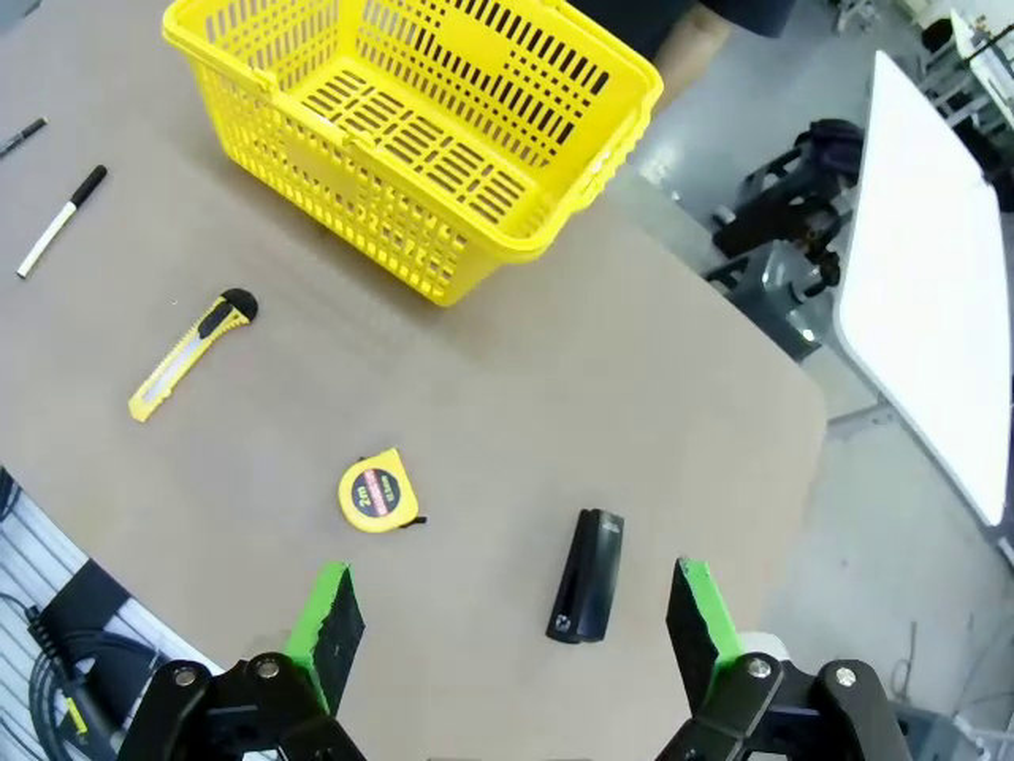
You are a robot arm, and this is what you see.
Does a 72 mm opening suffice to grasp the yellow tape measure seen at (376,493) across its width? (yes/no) yes
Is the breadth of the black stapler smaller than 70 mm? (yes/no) yes
